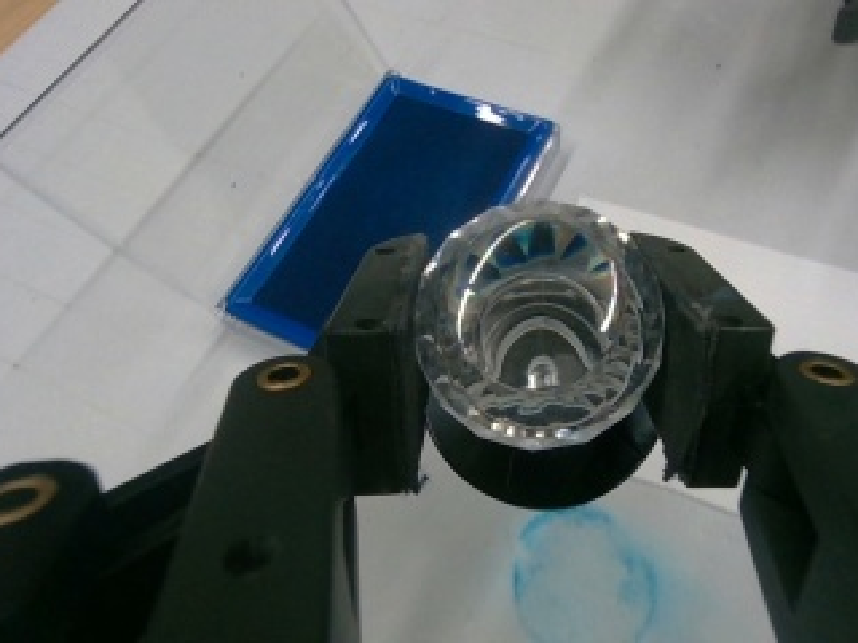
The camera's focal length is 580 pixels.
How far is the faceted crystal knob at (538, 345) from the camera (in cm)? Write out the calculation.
Real size ≈ 4.2 cm
Opposite edges: (538, 202), (538, 448)
Size in the image = 448 - 202 = 246 px
Distance = focal length × real size / size in the image = 580 × 4.2 / 246 = 9.9 cm
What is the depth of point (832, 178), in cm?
24.4
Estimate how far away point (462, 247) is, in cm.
10.1
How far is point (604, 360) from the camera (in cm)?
9.7
